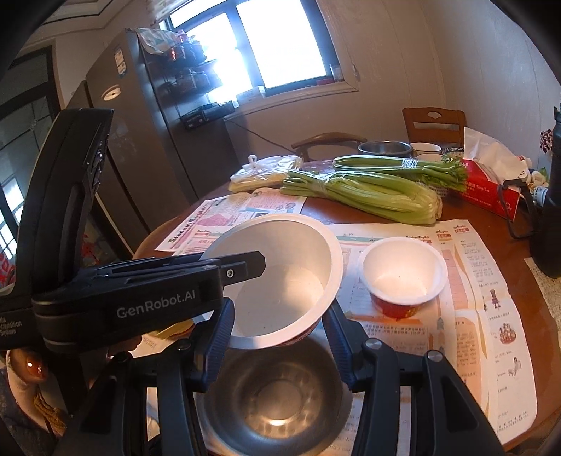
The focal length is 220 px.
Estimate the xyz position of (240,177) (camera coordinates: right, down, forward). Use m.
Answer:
(-0.118, -0.153, 0.631)

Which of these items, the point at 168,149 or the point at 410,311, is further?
the point at 168,149

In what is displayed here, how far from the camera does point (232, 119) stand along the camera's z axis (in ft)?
4.507

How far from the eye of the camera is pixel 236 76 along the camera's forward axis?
1262 mm

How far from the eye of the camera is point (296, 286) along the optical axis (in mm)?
165

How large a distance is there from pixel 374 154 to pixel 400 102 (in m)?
0.954

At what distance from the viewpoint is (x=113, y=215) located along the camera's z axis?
4.220 feet

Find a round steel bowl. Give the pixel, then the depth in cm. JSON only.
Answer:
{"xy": [278, 398], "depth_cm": 17.1}

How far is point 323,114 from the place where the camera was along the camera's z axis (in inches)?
48.87

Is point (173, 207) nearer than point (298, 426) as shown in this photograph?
No

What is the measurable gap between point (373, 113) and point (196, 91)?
3.437ft

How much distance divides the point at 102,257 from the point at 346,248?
1923mm

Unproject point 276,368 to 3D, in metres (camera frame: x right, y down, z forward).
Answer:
(-0.004, 0.150, 0.200)

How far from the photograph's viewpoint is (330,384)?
0.535ft

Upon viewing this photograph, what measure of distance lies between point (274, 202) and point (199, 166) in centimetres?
76.3

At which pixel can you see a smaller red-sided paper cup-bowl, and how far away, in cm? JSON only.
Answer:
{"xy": [403, 275], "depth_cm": 25.6}

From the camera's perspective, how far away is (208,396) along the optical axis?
0.156 meters

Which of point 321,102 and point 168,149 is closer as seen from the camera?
point 168,149

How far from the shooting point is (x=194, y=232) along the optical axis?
525mm
